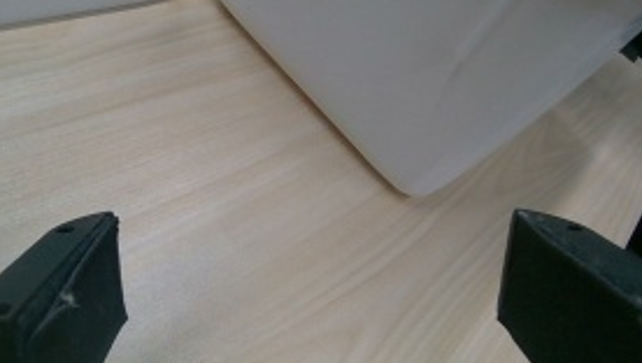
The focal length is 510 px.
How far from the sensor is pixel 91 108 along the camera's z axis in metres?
0.20

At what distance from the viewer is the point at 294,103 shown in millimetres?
269

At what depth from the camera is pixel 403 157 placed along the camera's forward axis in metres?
0.25

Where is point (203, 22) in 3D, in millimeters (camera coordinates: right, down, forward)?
(-64, -87, 273)

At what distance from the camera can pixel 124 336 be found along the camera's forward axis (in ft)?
0.51

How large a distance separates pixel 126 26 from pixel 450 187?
190mm

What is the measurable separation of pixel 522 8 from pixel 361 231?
0.11 metres

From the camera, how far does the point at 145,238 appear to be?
0.18 m

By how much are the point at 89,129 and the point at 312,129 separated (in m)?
0.11

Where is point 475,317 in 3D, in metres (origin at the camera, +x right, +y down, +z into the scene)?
(0.071, 0.063, 0.239)

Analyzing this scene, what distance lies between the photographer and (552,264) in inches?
3.45

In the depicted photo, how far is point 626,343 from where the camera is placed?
0.238 feet

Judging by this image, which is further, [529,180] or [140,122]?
[529,180]

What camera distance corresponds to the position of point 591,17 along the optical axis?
182 millimetres

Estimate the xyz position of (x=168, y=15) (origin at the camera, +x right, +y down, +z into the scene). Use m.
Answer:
(-0.081, -0.088, 0.263)

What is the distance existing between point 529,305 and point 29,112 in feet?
0.60

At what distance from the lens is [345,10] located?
237 millimetres

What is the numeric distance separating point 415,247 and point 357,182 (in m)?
0.04

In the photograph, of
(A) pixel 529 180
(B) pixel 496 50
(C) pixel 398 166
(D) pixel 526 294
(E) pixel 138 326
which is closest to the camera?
(D) pixel 526 294

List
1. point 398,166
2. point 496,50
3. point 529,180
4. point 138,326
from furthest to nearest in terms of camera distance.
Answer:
point 529,180
point 398,166
point 496,50
point 138,326

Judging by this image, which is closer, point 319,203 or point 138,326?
point 138,326

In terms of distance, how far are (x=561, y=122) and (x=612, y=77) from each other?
0.530 feet
